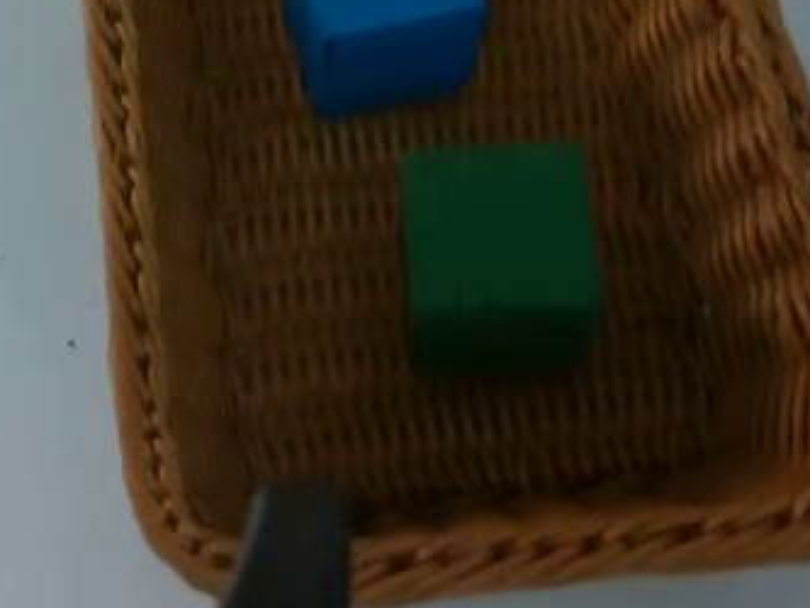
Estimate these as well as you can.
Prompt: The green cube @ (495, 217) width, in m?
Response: 0.049 m

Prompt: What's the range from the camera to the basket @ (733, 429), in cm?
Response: 41.2 cm

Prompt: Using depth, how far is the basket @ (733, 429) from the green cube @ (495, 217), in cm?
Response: 9.2 cm

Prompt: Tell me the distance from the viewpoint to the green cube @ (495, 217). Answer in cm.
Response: 39.5 cm

